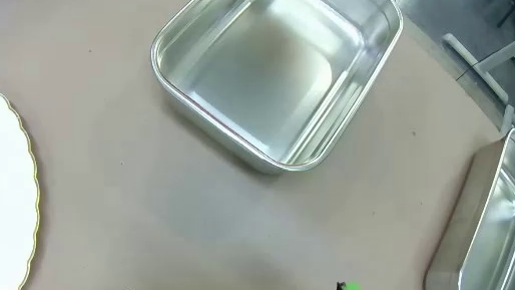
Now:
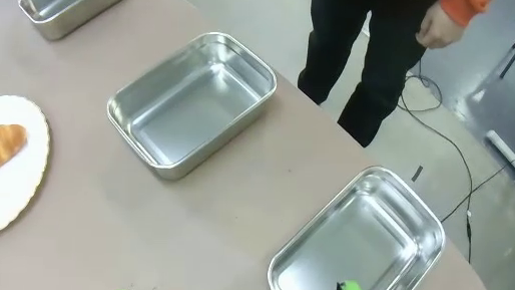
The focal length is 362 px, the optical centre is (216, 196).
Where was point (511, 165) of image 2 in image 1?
[472, 68]
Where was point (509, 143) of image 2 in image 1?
[468, 47]
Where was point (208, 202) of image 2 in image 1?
[333, 197]
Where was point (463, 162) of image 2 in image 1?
hidden
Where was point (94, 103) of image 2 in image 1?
[90, 58]
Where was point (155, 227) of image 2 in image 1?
[268, 255]
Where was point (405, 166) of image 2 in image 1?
hidden
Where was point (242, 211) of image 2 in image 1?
[377, 201]
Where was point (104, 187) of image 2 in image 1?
[159, 206]
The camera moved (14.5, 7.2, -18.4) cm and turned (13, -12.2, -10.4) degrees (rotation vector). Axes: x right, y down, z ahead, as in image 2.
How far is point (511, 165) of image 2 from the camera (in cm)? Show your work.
In image 1: (472, 68)
Lens distortion: too large to triangulate
Estimated depth ≈ 133.2 cm
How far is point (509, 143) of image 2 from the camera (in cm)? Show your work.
In image 1: (468, 47)
Lens distortion: too large to triangulate
Estimated depth ≈ 138.3 cm
